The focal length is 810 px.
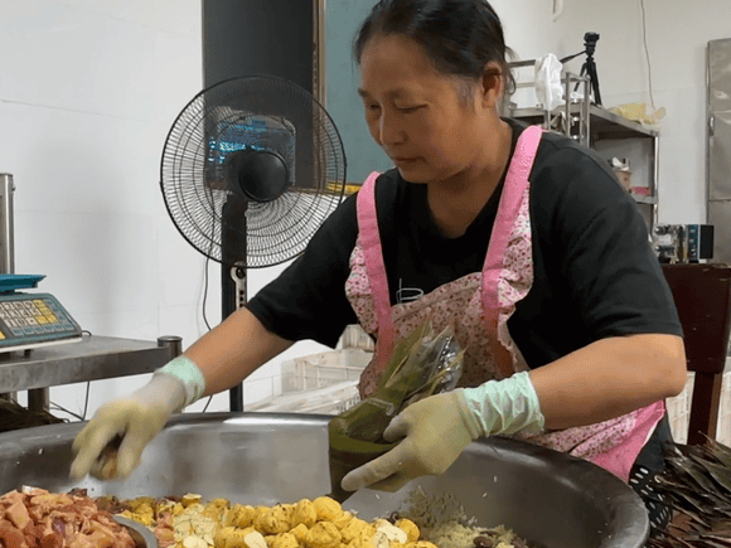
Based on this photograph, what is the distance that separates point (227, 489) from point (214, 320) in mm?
2029

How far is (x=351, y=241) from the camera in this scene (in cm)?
158

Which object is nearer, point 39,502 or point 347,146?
point 39,502

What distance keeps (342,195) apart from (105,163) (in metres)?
0.81

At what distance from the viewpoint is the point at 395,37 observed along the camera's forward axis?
130 cm

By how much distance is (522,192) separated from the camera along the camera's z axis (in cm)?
138

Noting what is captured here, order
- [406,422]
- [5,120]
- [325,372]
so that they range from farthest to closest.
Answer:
[325,372] → [5,120] → [406,422]

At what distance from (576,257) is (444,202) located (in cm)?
28

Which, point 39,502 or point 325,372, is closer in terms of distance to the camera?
point 39,502

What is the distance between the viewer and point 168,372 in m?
1.37

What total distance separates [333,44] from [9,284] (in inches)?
106

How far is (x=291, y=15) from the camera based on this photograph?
17.1ft

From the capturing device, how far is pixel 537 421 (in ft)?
3.65

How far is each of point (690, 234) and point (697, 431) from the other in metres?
4.73

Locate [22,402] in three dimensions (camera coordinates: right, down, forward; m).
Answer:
(-1.04, 0.39, 2.38)

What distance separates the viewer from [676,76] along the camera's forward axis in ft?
23.0

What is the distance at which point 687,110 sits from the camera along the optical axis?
22.9 feet

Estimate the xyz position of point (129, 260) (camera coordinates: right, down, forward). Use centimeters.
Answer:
(-83, -5, 278)

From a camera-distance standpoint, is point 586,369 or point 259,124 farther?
point 259,124

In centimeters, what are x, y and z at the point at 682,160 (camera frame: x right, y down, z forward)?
(264, -95, 701)

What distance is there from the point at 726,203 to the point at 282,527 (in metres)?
6.75

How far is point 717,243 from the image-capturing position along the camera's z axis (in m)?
6.91

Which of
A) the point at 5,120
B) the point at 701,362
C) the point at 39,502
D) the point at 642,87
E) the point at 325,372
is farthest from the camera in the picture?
the point at 642,87
